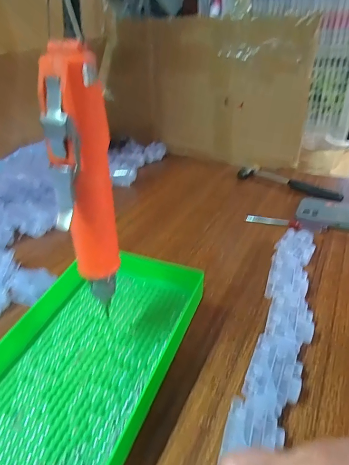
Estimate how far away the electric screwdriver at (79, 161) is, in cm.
24.0
